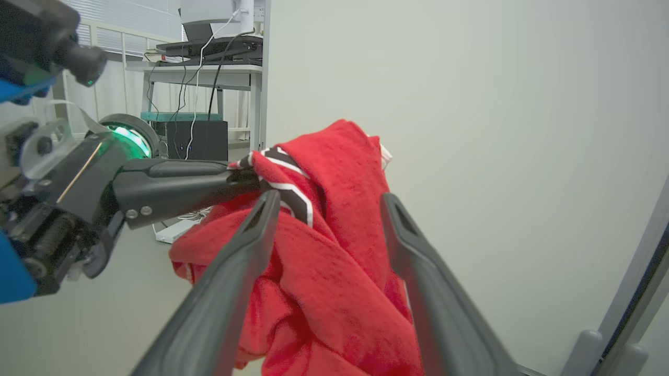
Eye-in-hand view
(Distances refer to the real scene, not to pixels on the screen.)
| distance from the spot at pixel (183, 200) to the spot at pixel (555, 218) | 0.698 m |
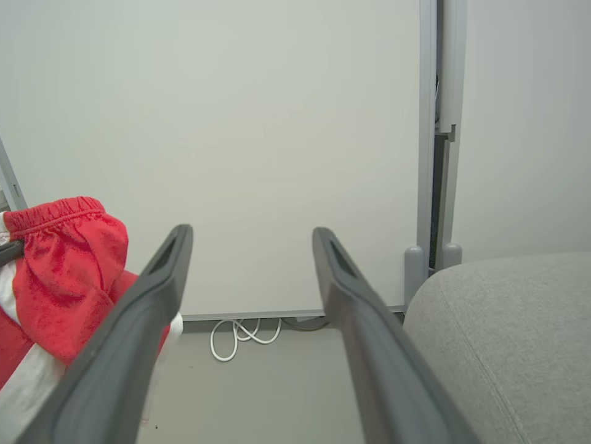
| distance from the spot at pixel (80, 156) to the spot at pixel (63, 72) | 0.187 m |
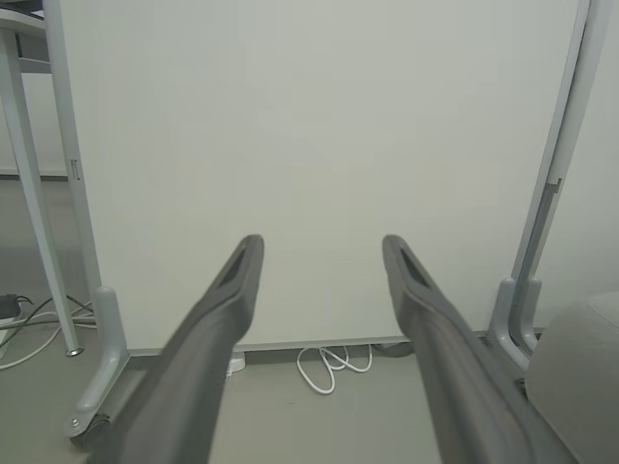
| distance from the spot at pixel (71, 418) to the spot at pixel (408, 214) | 0.791 m |
